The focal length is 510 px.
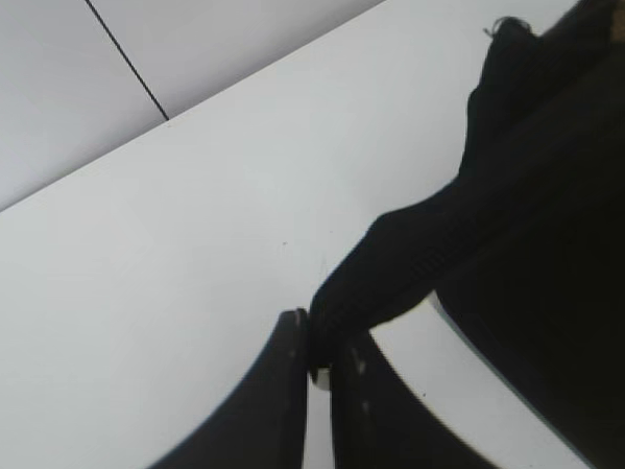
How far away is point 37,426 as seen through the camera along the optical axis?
0.320 metres

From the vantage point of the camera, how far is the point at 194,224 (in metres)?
0.377

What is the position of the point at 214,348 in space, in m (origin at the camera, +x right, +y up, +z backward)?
(-0.060, -0.070, -0.318)

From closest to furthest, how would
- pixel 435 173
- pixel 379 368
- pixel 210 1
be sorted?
pixel 379 368
pixel 435 173
pixel 210 1

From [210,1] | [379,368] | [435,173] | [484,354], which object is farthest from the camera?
[210,1]

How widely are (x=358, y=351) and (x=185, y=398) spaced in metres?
0.236

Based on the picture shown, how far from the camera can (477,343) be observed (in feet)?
0.908

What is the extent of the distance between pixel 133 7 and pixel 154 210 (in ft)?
0.515

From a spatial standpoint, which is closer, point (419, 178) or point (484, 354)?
point (484, 354)

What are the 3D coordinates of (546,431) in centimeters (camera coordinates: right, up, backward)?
(11.1, -9.3, -25.0)

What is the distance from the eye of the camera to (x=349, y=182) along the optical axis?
0.361 m

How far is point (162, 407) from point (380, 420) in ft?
0.854

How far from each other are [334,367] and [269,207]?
0.272m

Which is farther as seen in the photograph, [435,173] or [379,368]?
[435,173]

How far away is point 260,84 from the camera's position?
0.446 meters

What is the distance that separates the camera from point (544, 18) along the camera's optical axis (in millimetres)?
401

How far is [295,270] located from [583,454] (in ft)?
0.593

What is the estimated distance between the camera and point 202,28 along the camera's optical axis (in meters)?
0.429

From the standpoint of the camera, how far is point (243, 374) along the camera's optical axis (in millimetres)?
305

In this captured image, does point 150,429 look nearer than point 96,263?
Yes

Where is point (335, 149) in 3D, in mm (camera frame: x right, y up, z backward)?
(17, 63, -381)

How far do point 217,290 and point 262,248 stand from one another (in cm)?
4.1

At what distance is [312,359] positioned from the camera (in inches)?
4.12
